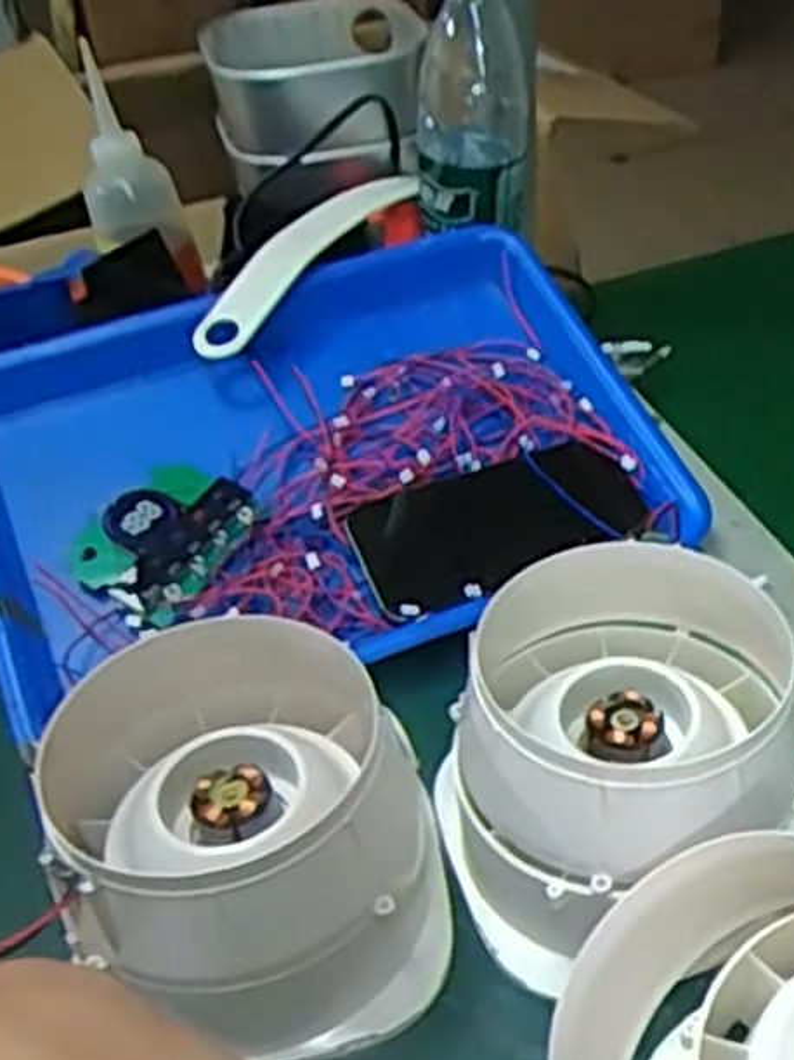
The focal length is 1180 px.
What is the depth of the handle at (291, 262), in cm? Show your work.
Opposite edges: (200, 358), (408, 175)
Actual size ≈ 16.4 cm
Size in pixels = √((408 − 200)² + (358 − 175)²) = 277 px
Depth = focal length × actual size ÷ size in pixels = 1180 × 16.4 ÷ 277 = 69.9 cm
